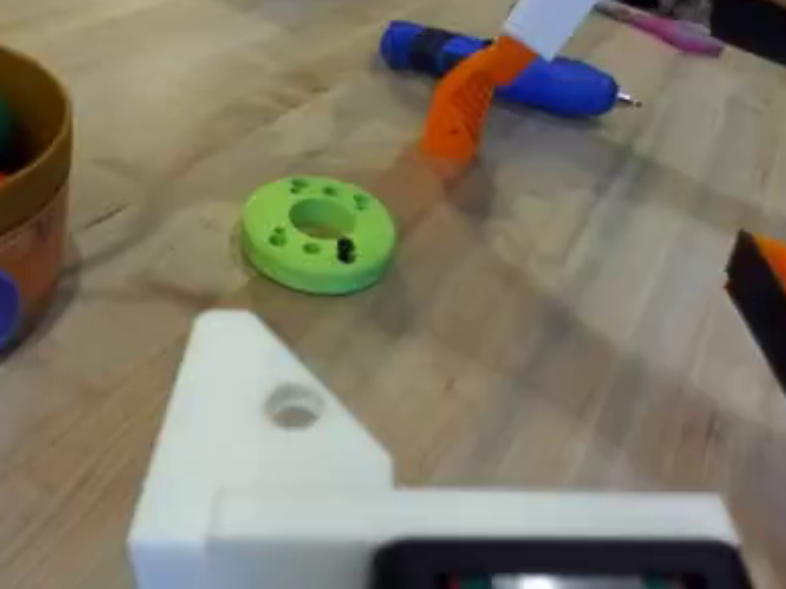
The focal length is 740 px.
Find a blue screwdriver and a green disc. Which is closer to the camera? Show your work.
Blue screwdriver: pixel (563, 88), depth ≈ 61.7 cm
Green disc: pixel (319, 234), depth ≈ 43.8 cm
Compare the depths: 43.8 < 61.7
Closer: green disc
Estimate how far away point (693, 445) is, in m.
0.374
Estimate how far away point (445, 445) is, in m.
0.341
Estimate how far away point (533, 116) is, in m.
0.628
